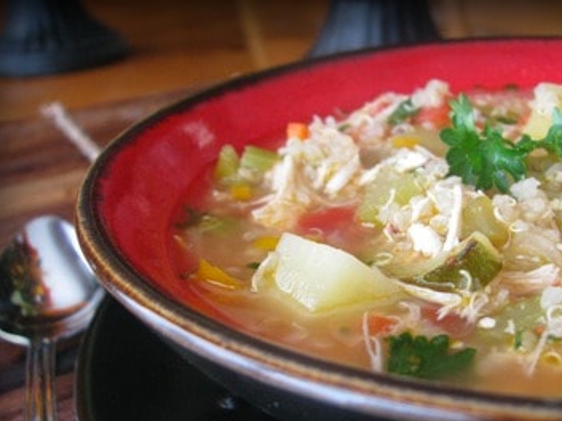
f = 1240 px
The depth at the tomato piece at (326,220) is 339 mm.
The estimated depth of the parsley sprig at (502,152) from the camera is 322 mm.
The extra depth of the spot at pixel (254,200) over the spot at pixel (538,410) is 136 mm.
The potato chunk at (326,276) has a depth from the camera of 292 mm.
The z-distance from the camera to the spot at pixel (246,177) is 367 mm.
Relative to the camera, the spot at pixel (24,270) sits at a depth of 374 mm.
